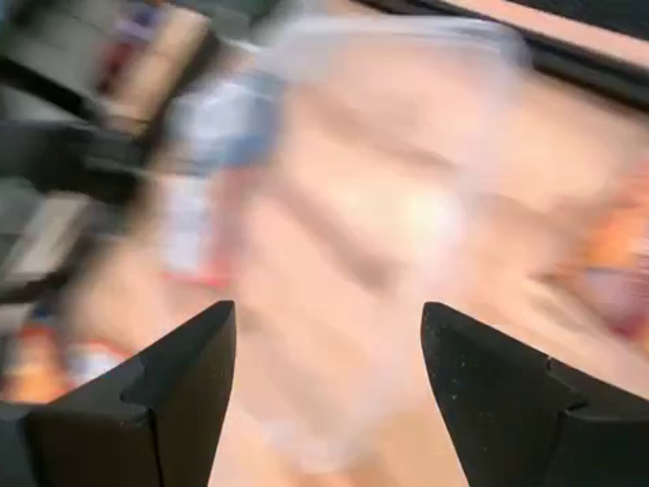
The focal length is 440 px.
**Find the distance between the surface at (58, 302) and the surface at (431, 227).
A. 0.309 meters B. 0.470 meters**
B

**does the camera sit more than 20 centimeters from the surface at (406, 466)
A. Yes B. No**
A

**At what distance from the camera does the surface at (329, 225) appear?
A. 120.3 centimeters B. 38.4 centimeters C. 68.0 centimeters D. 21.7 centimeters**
B

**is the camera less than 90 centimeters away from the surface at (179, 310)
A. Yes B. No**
A

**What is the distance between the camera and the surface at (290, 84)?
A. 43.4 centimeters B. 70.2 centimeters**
A

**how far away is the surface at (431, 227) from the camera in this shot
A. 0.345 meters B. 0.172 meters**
A

